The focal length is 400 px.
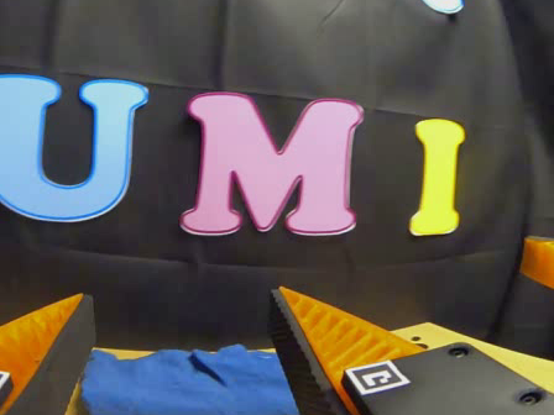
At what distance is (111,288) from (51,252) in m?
0.142

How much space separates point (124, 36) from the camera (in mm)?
640

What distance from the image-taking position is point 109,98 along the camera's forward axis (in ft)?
2.118

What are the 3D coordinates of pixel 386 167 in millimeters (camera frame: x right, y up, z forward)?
(243, 89, 847)

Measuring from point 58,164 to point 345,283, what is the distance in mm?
656

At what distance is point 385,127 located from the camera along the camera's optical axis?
0.835m

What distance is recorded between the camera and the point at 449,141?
891 millimetres

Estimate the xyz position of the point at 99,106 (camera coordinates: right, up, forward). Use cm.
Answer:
(-32.2, 20.4, 64.4)

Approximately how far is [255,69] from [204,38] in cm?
12.2

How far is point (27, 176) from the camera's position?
0.629 m

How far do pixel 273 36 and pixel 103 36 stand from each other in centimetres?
34.5

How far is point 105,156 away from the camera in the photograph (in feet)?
2.162

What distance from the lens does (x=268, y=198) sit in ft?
2.515

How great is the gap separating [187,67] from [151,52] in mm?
78

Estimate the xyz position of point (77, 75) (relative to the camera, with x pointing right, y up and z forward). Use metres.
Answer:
(-0.369, 0.273, 0.629)

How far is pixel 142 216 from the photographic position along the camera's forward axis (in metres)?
0.709

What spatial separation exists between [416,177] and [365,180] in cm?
13.4

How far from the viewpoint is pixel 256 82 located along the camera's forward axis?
0.734m
